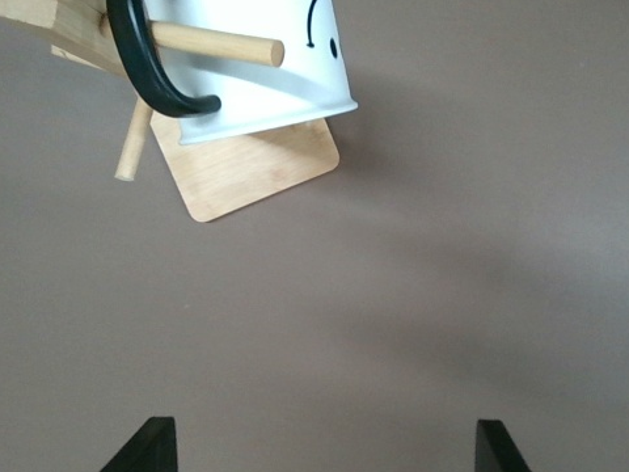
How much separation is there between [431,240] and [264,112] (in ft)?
1.074

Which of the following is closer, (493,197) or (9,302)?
(493,197)

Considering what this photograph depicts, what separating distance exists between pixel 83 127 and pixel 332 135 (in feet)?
0.819

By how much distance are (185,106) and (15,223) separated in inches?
16.48

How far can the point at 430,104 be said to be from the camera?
1.654 ft

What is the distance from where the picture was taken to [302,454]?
546 mm

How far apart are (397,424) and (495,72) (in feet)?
1.244

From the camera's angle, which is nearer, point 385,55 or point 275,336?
point 385,55

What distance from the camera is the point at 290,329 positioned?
21.05 inches

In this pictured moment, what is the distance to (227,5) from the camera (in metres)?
0.215

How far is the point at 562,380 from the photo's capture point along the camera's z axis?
519 mm

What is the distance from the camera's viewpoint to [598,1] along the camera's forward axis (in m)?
0.483

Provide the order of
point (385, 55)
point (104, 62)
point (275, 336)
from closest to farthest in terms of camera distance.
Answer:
point (104, 62) < point (385, 55) < point (275, 336)

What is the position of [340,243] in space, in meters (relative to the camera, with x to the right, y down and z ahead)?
(0.027, 0.008, 0.523)

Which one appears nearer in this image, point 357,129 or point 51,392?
point 357,129

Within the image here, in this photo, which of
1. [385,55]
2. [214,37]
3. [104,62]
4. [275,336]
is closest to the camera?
[214,37]

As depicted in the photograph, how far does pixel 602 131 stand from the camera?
0.494m

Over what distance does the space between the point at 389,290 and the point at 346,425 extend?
155 millimetres

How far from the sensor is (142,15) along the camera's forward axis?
198 mm

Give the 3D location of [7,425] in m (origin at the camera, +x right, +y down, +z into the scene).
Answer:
(-0.330, 0.204, 0.565)

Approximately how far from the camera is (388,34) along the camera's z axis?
0.501 meters

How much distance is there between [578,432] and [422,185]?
0.320 metres

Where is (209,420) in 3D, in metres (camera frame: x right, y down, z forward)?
(-0.113, 0.198, 0.550)
